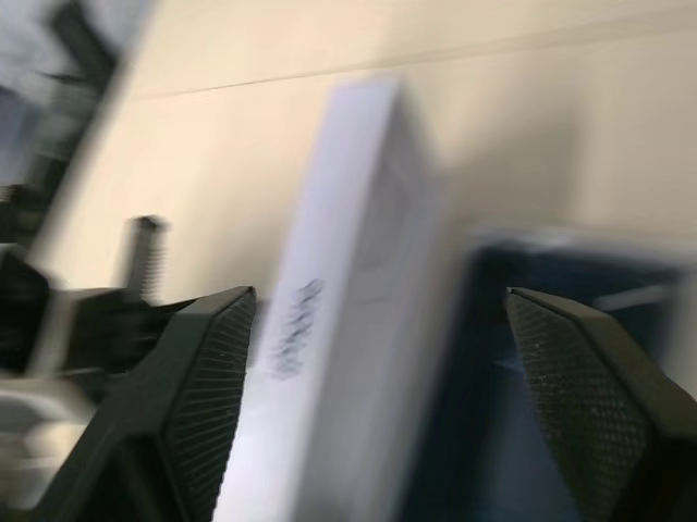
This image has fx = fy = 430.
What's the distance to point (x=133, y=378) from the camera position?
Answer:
64 mm
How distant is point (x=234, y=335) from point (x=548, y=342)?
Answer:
61 mm
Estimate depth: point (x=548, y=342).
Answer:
84 mm
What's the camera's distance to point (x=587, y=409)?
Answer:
69 mm
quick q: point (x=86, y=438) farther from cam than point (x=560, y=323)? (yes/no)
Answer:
No
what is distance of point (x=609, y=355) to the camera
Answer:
67 mm
